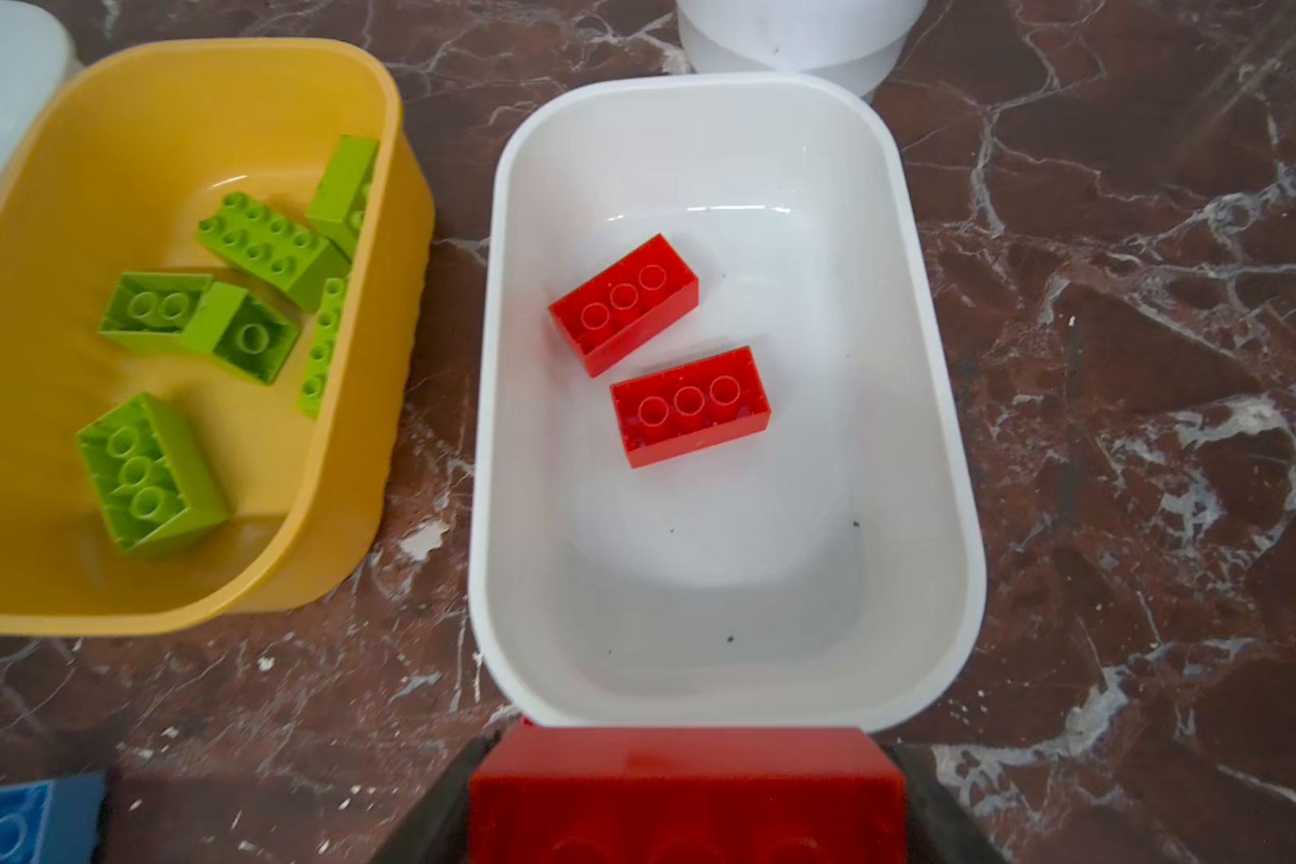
If the held red brick @ (687, 832) tows the green bricks behind it, which way is the pair heading in the image, left or right?
A. right
B. left
A.
For a person facing the camera, which one is on their right, the green bricks or the held red brick @ (687, 832)?
A. the held red brick
B. the green bricks
B.
If the green bricks gets picked up only if it is not farther from the camera than the held red brick @ (687, 832), does the green bricks get picked up?
A. yes
B. no
B.
Counting pixel rows from the top of the image, which of the green bricks or the held red brick @ (687, 832) has the higher row index?
A. the held red brick
B. the green bricks
A.
